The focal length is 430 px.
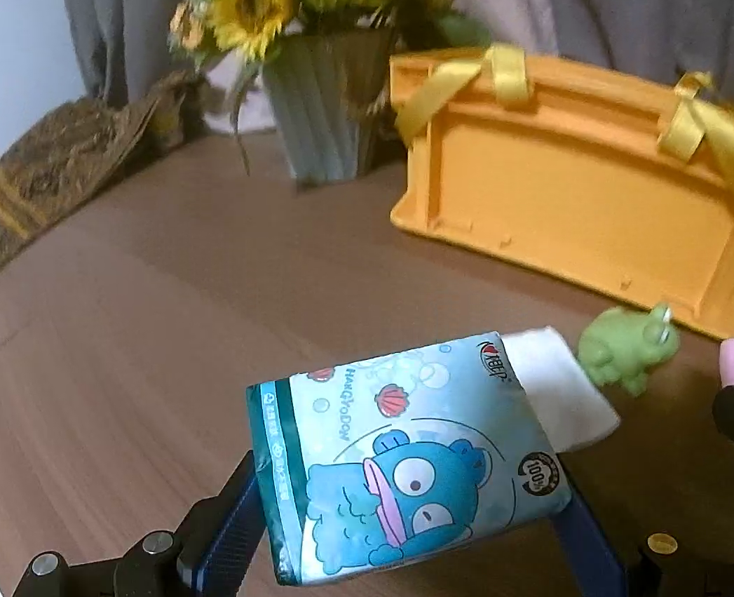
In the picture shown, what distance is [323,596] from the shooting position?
0.14 m

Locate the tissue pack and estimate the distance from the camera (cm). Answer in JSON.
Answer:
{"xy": [407, 464], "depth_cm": 8.9}

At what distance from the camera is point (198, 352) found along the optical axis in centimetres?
25.9

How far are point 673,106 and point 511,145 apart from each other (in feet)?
0.37

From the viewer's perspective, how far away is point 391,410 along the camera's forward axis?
0.10m

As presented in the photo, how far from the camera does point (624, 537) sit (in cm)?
6.4

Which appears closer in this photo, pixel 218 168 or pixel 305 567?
pixel 305 567

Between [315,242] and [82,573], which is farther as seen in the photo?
[315,242]

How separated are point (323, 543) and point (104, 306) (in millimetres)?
316

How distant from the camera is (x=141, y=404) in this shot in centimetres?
22.7

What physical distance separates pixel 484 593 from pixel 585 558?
90mm

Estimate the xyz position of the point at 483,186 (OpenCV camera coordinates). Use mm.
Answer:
(82, -82, 296)

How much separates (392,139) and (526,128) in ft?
1.13

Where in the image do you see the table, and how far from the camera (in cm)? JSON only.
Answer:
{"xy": [167, 318], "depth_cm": 29.0}

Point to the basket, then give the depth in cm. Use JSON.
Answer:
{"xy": [584, 196], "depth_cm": 25.3}

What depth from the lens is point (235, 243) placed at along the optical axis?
0.36m

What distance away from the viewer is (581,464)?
0.586 feet

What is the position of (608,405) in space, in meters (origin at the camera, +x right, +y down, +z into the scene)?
(0.126, 0.054, 0.196)

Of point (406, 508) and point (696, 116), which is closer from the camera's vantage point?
point (406, 508)

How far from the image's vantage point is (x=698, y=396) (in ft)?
0.66
